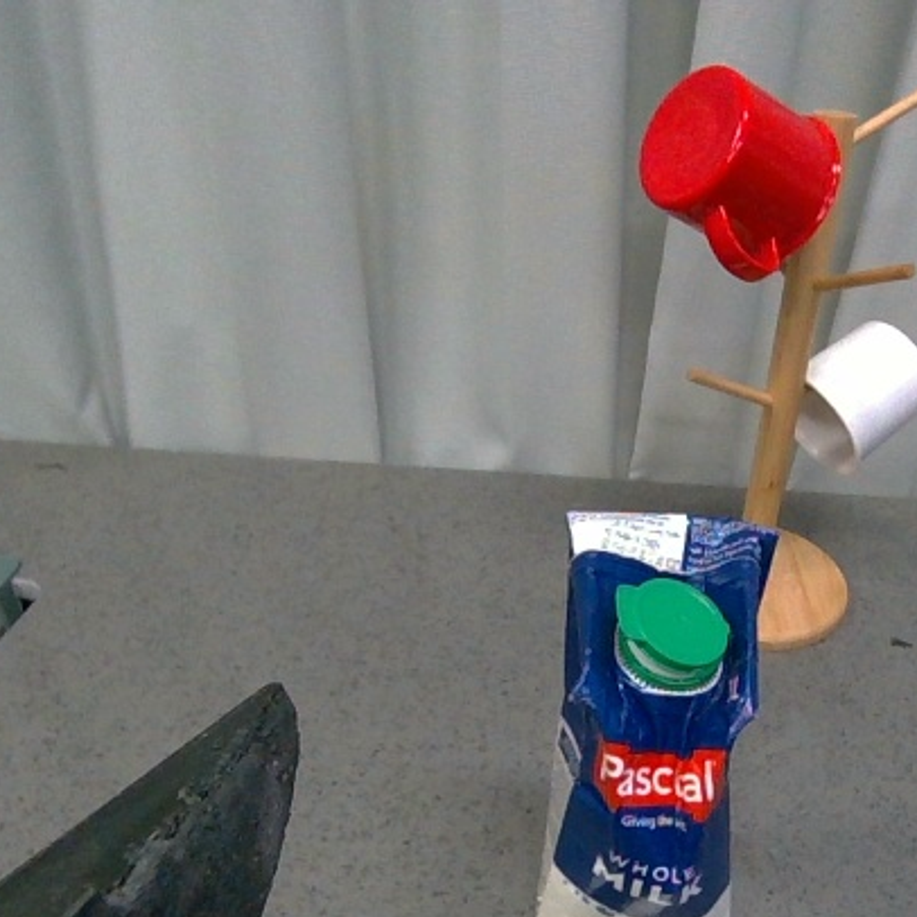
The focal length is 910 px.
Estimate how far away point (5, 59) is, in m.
0.581
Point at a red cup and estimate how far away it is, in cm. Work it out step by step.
Pixel: (735, 163)
Edges: (667, 98), (815, 232)
Apparent size = sqrt((815 - 667)^2 + (232 - 98)^2) = 200 px
Actual size ≈ 9.2 cm
Depth = focal length * actual size / apparent size = 910 * 9.2 / 200 = 41.9 cm
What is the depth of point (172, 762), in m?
0.083
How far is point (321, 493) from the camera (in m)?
0.673
